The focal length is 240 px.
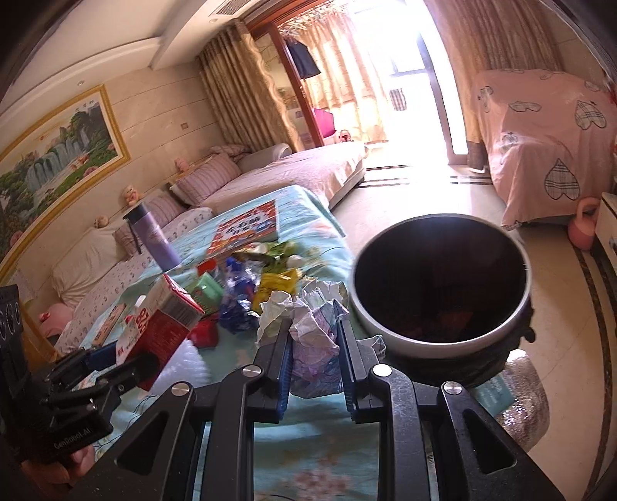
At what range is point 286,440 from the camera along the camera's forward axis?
0.494 ft

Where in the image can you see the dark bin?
(444, 339)

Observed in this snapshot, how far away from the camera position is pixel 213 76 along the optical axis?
2.001 meters

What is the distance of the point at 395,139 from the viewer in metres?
2.914

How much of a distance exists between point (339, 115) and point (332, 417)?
387.1 centimetres

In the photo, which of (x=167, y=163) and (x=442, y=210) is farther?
(x=167, y=163)

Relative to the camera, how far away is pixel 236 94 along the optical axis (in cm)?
208.6

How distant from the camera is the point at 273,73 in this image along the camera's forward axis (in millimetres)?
2064

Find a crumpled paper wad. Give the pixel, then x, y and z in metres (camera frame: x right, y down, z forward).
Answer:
(312,328), at (0.000, 0.028, 0.102)

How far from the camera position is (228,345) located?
0.270 metres

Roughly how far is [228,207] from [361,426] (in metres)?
1.776

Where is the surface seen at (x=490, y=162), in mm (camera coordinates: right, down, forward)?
(1002, -581, 971)

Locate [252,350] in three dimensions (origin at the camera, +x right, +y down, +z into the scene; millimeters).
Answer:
(-69, 97, 250)

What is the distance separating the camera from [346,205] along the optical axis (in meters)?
1.690

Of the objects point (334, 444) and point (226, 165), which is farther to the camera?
point (226, 165)

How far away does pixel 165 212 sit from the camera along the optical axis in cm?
188.3

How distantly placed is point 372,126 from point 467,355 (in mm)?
3638

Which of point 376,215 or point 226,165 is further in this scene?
point 226,165

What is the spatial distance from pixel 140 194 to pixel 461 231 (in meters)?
2.644
